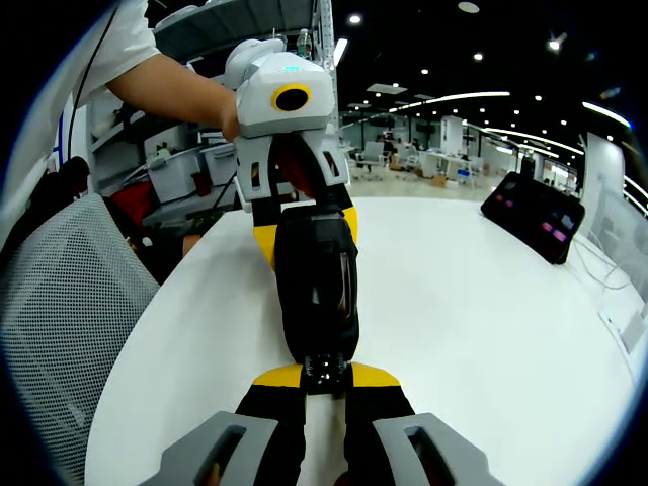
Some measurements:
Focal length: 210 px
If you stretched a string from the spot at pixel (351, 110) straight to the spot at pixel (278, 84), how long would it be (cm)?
Around 634.6 cm, point to point.

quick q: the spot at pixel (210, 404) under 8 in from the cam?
Yes.

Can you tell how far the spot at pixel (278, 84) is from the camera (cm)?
The camera is 10.1 cm from the spot at pixel (278, 84).

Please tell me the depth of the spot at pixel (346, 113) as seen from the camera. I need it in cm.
496.9 cm from the camera.

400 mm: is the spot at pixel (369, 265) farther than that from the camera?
No.

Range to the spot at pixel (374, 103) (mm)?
Close to 4731 mm.

